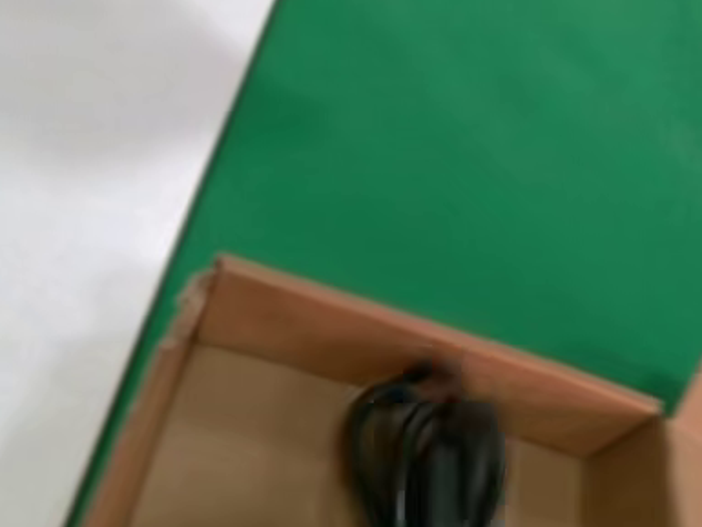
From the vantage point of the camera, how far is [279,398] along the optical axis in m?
0.266

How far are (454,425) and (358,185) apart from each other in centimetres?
13.0

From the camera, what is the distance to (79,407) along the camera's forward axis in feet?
0.787

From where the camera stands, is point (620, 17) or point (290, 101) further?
point (620, 17)

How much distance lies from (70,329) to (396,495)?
0.407 ft

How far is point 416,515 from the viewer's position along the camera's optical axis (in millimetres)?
230

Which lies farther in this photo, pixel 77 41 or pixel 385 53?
pixel 385 53

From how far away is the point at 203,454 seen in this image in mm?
245

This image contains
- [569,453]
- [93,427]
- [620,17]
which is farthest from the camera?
[620,17]

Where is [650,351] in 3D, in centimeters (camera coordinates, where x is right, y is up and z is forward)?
(14.9, -4.3, 34.1)

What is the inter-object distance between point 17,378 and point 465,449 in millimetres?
149

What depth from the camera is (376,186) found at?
33.6 centimetres

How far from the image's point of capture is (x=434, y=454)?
238 mm

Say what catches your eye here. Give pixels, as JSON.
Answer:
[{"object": "cable", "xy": [434, 489]}]

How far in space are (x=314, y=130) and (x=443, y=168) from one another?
66mm

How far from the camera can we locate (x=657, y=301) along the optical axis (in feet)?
1.182

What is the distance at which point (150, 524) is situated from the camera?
228 millimetres

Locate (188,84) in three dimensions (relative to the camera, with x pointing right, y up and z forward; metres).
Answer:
(-0.070, 0.077, 0.328)
